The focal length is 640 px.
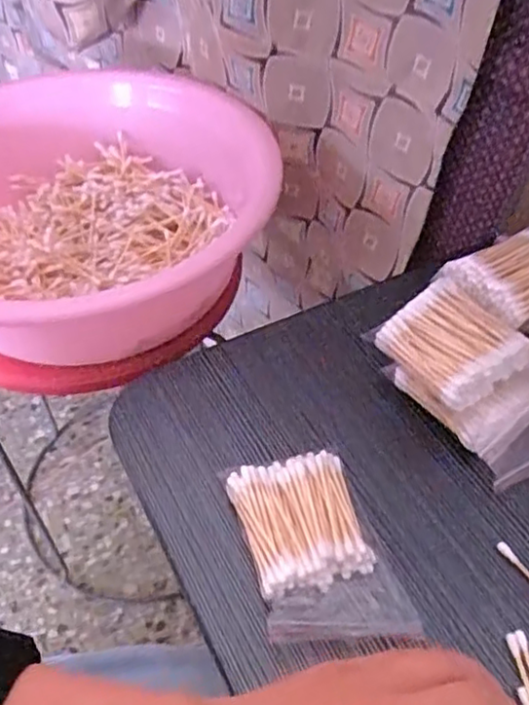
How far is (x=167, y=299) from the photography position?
1.528ft

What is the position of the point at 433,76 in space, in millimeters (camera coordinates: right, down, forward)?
(123, -201, 489)

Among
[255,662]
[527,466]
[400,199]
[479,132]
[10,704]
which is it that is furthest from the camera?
[400,199]

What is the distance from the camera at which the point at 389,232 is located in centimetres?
58.9

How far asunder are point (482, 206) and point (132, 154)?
1.171 ft

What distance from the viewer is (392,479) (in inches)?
15.35

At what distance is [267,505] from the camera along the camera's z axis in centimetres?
35.7

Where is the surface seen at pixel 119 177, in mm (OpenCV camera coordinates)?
(-143, -170, 641)

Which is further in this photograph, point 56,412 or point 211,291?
point 56,412

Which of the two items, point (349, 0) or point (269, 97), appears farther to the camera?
point (269, 97)

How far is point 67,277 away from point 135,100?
7.85 inches

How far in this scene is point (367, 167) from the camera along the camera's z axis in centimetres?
57.3

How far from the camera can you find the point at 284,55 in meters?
0.54

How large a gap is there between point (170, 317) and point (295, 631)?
0.877 ft

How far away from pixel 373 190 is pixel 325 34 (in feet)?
0.43

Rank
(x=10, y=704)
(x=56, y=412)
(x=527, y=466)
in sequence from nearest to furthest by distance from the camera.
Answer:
(x=10, y=704), (x=527, y=466), (x=56, y=412)

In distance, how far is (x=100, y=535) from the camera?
892 mm

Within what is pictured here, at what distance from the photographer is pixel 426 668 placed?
274 mm

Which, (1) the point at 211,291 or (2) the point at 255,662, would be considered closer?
(2) the point at 255,662

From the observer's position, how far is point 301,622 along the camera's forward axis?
31.1 cm

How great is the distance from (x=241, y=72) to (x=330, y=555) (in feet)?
1.40

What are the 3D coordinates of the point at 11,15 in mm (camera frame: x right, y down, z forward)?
(-357, -473, 931)

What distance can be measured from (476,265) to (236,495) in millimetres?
215
